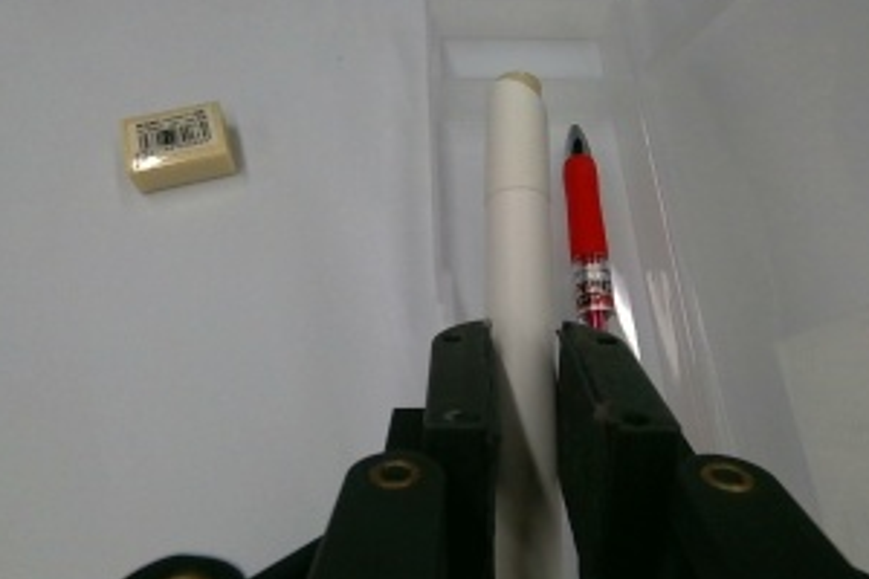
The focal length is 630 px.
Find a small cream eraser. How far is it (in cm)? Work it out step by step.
Position in the image: (178, 143)
Edges: (127, 157), (226, 136)
Span in pixels = sqrt((226 - 127)^2 + (157 - 136)^2) = 101 px
Real span ≈ 3.2 cm
Depth = focal length * real span / span in pixels = 630 * 3.2 / 101 = 20.0 cm
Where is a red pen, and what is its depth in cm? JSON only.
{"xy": [586, 227], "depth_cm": 20.1}
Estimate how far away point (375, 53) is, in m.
0.241
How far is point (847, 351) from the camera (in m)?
0.148
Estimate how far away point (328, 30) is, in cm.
24.4
